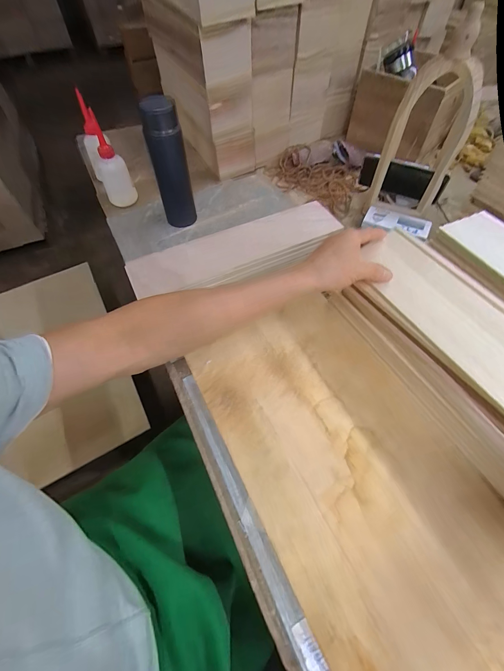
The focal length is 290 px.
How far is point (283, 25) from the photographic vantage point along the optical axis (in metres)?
0.53

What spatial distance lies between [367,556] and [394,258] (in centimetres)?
34.8

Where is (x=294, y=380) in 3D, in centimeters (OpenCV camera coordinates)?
(6.1, 6.4, 41.5)

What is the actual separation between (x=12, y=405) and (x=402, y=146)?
0.85 meters

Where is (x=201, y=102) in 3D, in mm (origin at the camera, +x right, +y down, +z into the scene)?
(-120, -549, 656)

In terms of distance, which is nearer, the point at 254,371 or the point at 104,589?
the point at 104,589

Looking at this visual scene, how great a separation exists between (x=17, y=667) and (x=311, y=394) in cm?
33.7

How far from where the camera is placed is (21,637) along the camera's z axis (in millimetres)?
186

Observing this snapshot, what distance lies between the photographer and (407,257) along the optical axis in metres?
0.38

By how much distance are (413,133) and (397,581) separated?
0.81m

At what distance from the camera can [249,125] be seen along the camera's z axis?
630 millimetres

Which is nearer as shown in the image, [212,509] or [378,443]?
[378,443]

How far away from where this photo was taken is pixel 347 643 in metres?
0.27

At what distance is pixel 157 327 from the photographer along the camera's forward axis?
0.963 ft

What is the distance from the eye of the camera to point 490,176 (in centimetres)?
54.8

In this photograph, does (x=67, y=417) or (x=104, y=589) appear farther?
(x=67, y=417)

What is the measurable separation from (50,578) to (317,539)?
244mm

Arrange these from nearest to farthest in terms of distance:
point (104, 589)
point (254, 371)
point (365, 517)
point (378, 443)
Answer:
1. point (104, 589)
2. point (365, 517)
3. point (378, 443)
4. point (254, 371)

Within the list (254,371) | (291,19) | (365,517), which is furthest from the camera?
(291,19)

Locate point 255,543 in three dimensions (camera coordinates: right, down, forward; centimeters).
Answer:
(0.3, 22.8, 32.1)

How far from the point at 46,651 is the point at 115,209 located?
27.63 inches

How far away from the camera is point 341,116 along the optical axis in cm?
75.2

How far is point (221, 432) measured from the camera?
376 mm
